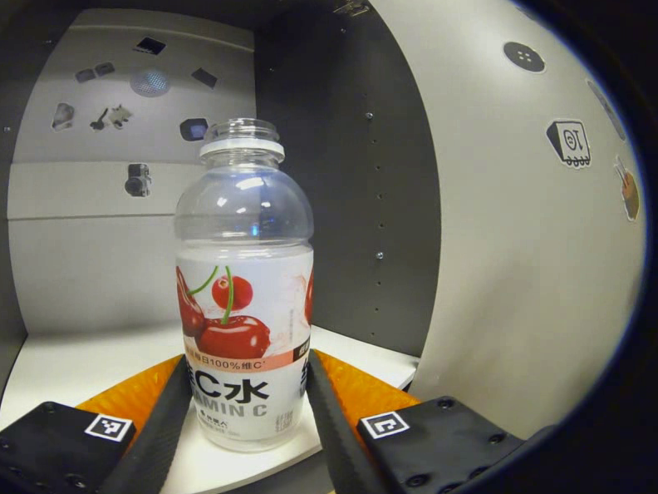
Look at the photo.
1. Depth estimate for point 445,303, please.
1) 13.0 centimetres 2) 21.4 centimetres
2
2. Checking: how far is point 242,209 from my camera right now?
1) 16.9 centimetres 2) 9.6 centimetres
2
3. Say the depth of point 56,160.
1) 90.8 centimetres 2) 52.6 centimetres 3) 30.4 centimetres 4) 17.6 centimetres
4
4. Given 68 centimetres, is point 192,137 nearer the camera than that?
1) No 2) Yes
2
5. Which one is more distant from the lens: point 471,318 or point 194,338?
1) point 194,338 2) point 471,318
2
